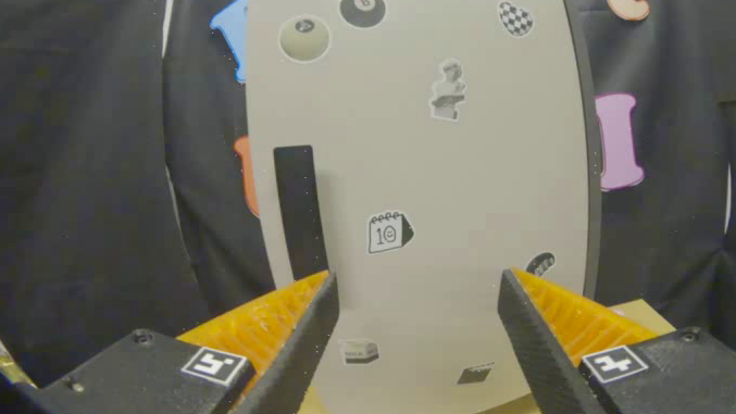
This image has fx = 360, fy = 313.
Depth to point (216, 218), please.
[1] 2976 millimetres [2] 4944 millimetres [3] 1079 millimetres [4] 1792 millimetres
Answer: 3
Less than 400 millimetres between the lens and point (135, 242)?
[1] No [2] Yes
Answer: 1
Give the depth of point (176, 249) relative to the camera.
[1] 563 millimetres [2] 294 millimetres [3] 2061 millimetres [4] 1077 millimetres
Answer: 4
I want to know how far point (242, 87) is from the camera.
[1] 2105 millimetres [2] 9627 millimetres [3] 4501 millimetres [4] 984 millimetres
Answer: 4
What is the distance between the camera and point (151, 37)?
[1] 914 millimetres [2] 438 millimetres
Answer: 1
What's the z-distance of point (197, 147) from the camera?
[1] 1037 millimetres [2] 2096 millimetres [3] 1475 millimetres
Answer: 1
